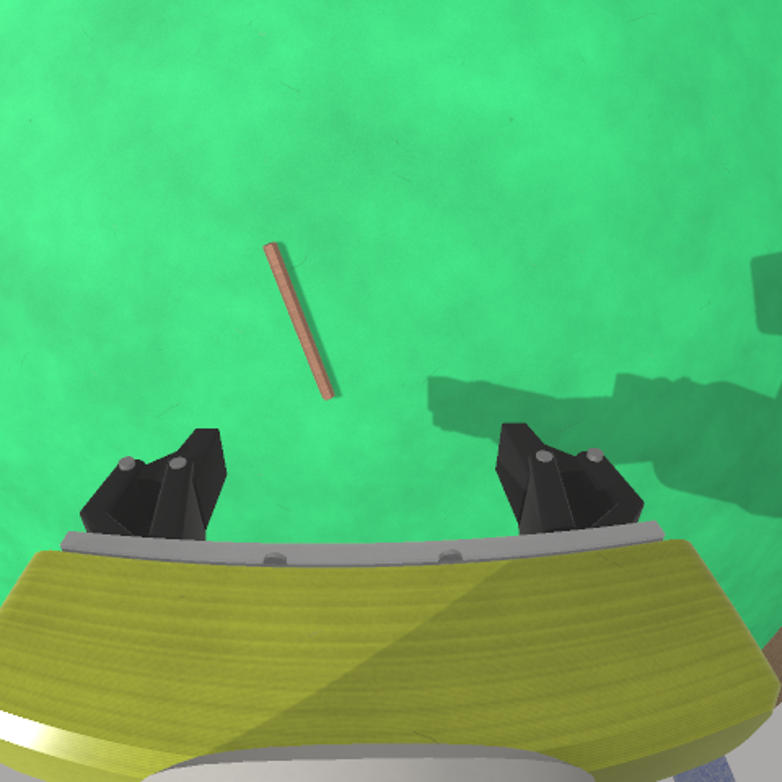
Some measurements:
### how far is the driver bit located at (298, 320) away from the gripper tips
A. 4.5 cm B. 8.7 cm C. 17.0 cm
B

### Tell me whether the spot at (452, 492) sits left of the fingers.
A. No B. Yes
A

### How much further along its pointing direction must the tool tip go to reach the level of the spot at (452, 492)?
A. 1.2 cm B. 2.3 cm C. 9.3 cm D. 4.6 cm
C

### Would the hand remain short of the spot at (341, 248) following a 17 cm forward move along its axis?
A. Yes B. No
B

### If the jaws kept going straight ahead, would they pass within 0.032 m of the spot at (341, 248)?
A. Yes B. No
B

